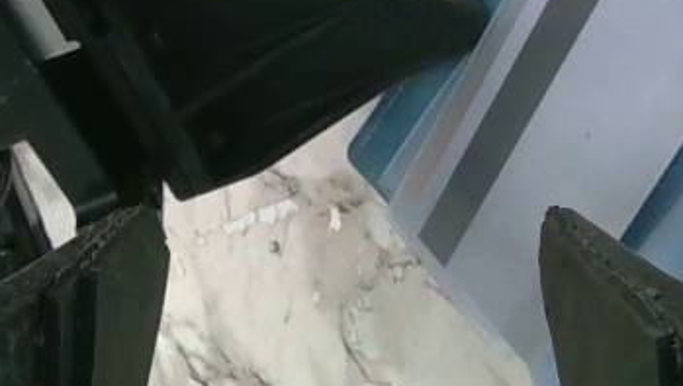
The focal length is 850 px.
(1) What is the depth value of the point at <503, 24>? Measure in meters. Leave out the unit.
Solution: 0.210
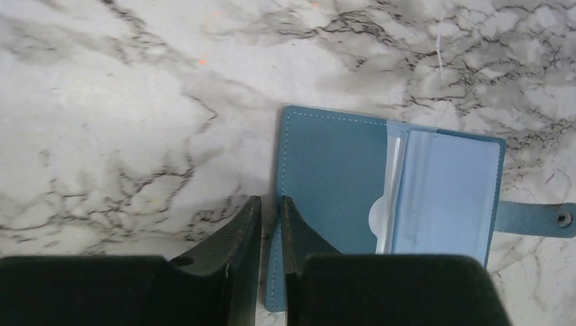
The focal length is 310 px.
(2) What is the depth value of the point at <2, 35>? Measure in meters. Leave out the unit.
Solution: 0.113
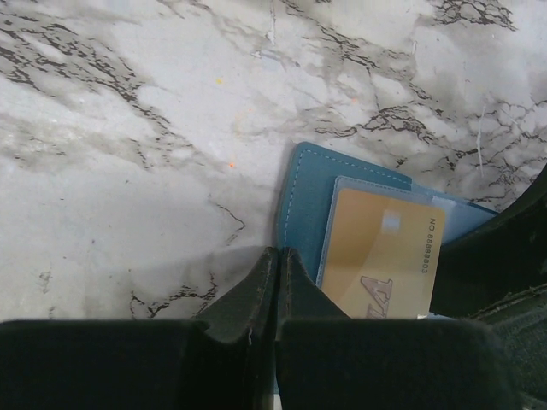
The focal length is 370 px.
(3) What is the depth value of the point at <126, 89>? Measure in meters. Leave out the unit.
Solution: 0.131
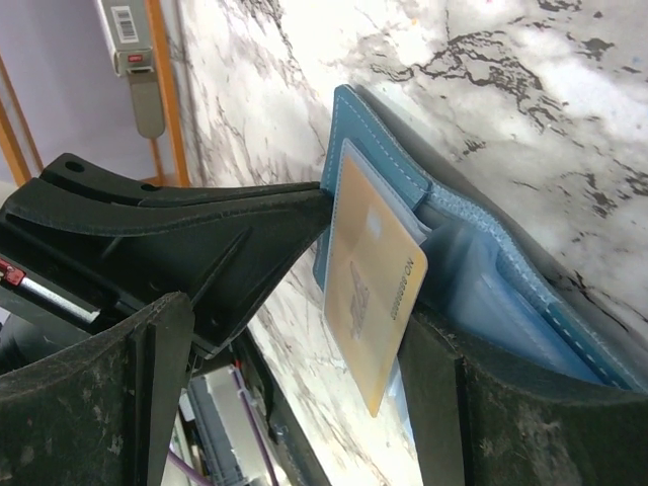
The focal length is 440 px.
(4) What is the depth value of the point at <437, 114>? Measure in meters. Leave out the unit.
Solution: 0.122
